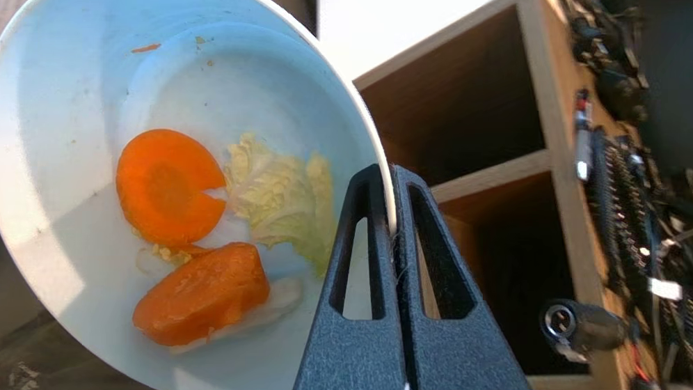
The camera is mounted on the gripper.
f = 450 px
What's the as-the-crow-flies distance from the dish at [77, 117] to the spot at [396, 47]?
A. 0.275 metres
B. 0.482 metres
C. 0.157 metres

B.

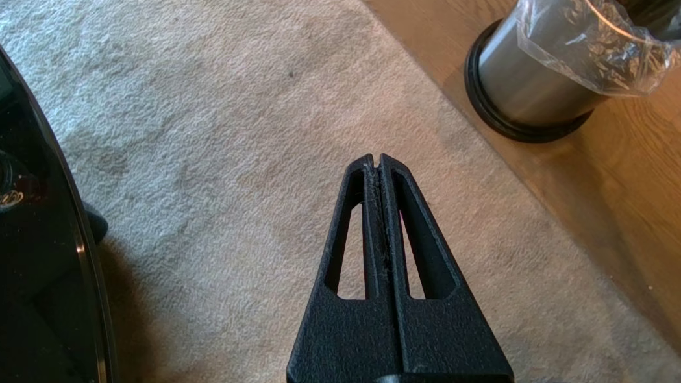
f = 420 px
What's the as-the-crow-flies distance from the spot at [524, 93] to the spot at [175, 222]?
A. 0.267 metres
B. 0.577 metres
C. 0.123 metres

B.

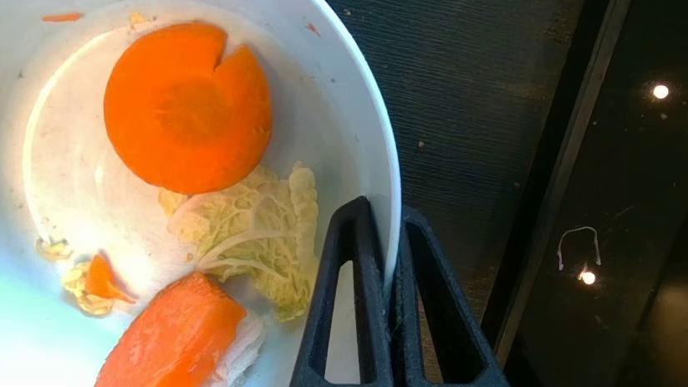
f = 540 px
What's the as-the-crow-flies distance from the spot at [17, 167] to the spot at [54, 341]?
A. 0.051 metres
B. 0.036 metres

A.

